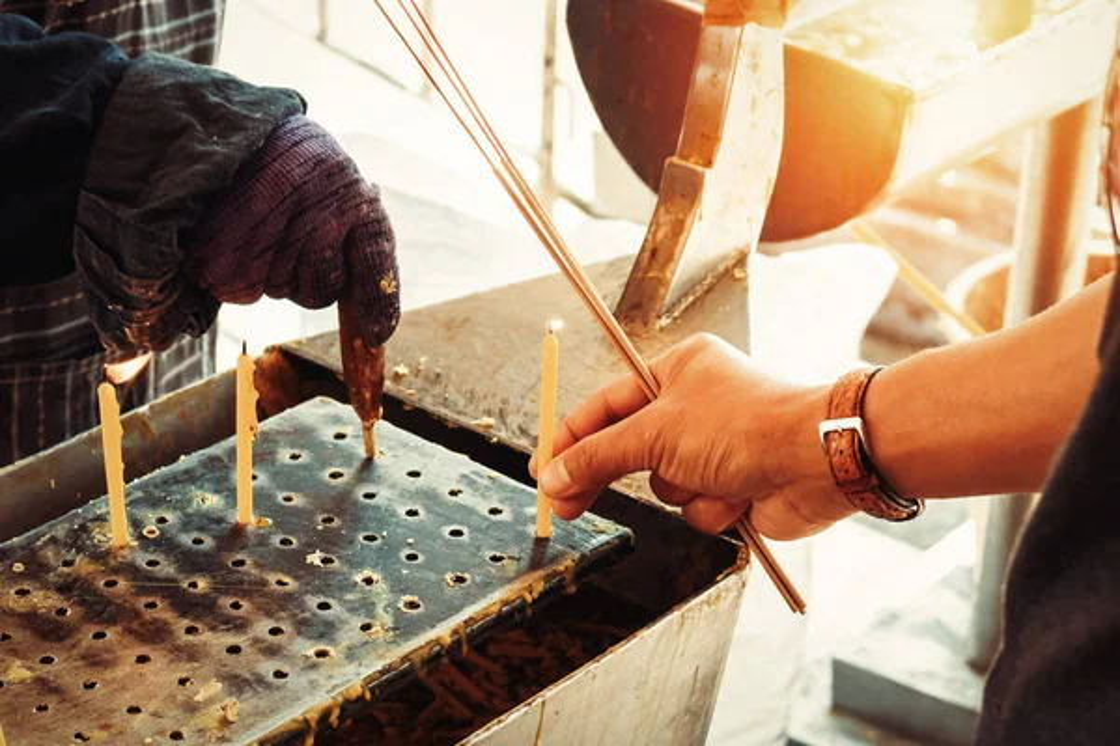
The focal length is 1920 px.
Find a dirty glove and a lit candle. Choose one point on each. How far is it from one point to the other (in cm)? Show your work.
Dirty glove: pixel (299, 232), depth ≈ 103.4 cm
Lit candle: pixel (547, 422), depth ≈ 102.7 cm
Difference across the image ≈ 16.9 cm
Depth difference = 103.4 - 102.7 = 0.7 cm
Distance = sqrt(difference across the image^2 + depth difference^2) = sqrt(16.9^2 + 0.7^2) = 16.9 cm
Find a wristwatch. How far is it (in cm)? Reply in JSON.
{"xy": [859, 452], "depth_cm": 97.4}
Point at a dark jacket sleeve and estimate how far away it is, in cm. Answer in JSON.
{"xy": [161, 193], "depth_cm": 101.1}
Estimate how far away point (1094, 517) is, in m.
0.687
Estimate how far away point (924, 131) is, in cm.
129.1
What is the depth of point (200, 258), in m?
1.039
